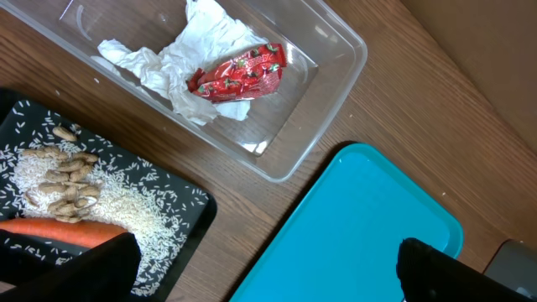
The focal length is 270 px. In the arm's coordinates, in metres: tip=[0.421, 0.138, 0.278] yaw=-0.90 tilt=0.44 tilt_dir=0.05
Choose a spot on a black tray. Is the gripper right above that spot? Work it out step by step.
Black tray: pixel (18, 106)
Where the gripper would land: (213, 155)
Gap right in the picture ≈ -0.216 m
Gap up in the picture ≈ 0.061 m
Picture right, in the arm's axes = (cos(yaw), sin(yaw)) = (cos(-0.90), sin(-0.90)) = (0.622, -0.783)
Picture up, in the arm's axes = (-sin(yaw), cos(yaw)) = (0.783, 0.622)
Move = gap right * picture right + gap up * picture up = -0.216 * (0.622, -0.783) + 0.061 * (0.783, 0.622) = (-0.087, 0.207) m
New position = tip + move = (0.421, 0.138) + (-0.087, 0.207) = (0.334, 0.345) m
Distance to move = sqrt((-0.087)^2 + 0.207^2) = 0.225 m
Lined up (within 0.02 m)? 0.225 >= 0.02, so no
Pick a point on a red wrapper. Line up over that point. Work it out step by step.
Red wrapper: pixel (245, 79)
Where the gripper would land: (213, 155)
Gap right in the picture ≈ 0.032 m
Gap up in the picture ≈ 0.093 m
Picture right, in the arm's axes = (cos(yaw), sin(yaw)) = (cos(-0.90), sin(-0.90)) = (0.622, -0.783)
Picture up, in the arm's axes = (-sin(yaw), cos(yaw)) = (0.783, 0.622)
Move = gap right * picture right + gap up * picture up = 0.032 * (0.622, -0.783) + 0.093 * (0.783, 0.622) = (0.093, 0.033) m
New position = tip + move = (0.421, 0.138) + (0.093, 0.033) = (0.514, 0.171) m
Distance to move = sqrt(0.093^2 + 0.033^2) = 0.099 m
Lined up before moving (within 0.02 m)? 0.099 >= 0.02, so no
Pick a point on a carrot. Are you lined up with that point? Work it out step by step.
Carrot: pixel (86, 234)
Where the gripper would land: (213, 155)
Gap right in the picture ≈ -0.151 m
Gap up in the picture ≈ -0.089 m
Picture right, in the arm's axes = (cos(yaw), sin(yaw)) = (cos(-0.90), sin(-0.90)) = (0.622, -0.783)
Picture up, in the arm's axes = (-sin(yaw), cos(yaw)) = (0.783, 0.622)
Move = gap right * picture right + gap up * picture up = -0.151 * (0.622, -0.783) + (-0.089) * (0.783, 0.622) = (-0.164, 0.063) m
New position = tip + move = (0.421, 0.138) + (-0.164, 0.063) = (0.257, 0.201) m
Distance to move = sqrt((-0.164)^2 + 0.063^2) = 0.176 m
Lined up (within 0.02 m)? 0.176 >= 0.02, so no
